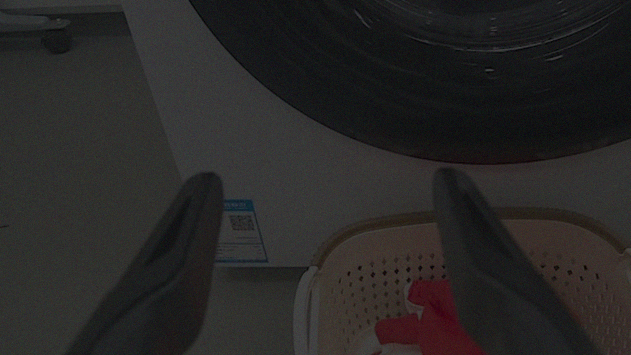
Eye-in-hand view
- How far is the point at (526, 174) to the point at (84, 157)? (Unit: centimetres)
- 63.9 cm
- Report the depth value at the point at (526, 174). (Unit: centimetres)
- 50.3 cm
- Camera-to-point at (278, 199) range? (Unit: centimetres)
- 56.5 cm
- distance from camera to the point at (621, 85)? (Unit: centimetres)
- 38.0 cm
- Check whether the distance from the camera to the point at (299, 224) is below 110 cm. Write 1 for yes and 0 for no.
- 1
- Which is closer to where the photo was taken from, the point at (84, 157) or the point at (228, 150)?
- The point at (228, 150)
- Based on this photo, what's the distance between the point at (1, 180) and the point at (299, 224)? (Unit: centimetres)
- 50.5 cm
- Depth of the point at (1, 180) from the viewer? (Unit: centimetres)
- 81.5 cm
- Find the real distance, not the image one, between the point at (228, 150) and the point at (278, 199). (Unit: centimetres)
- 7.7 cm
